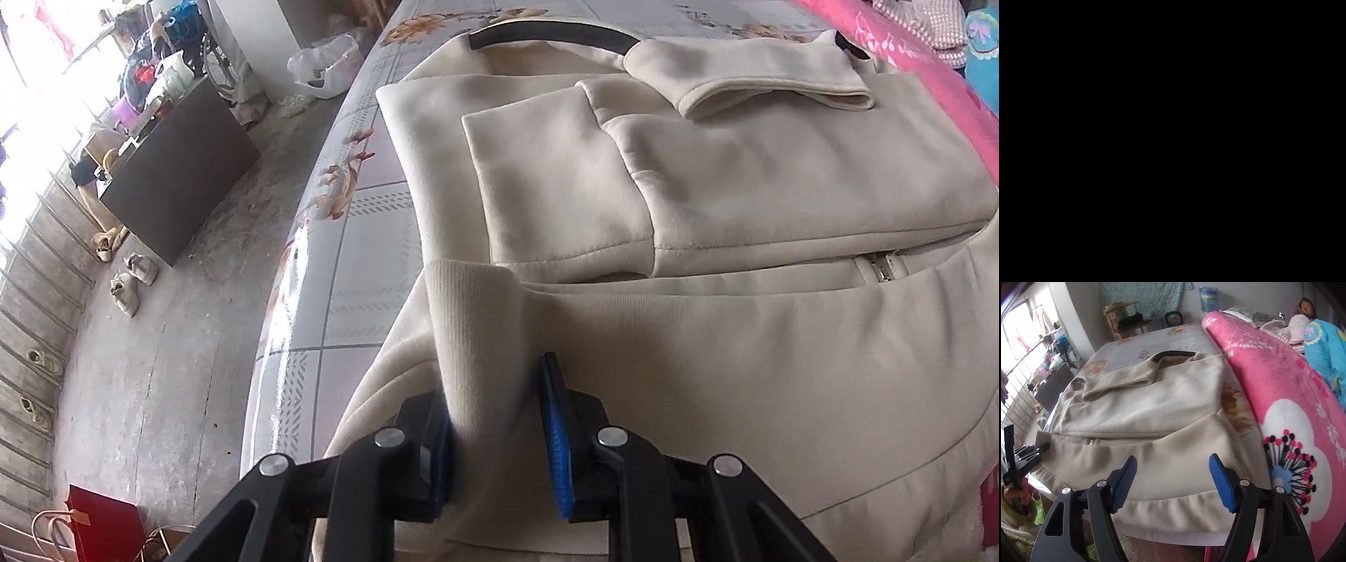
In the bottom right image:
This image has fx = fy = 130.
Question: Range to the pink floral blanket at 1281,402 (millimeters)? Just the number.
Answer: 161

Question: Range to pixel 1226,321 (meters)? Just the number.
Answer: 0.415

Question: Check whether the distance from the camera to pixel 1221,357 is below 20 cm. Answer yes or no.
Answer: No

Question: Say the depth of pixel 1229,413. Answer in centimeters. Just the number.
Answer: 18.7

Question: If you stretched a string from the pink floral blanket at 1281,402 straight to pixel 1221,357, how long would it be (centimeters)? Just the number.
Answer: 15.8

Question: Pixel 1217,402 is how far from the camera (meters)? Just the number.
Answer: 0.179

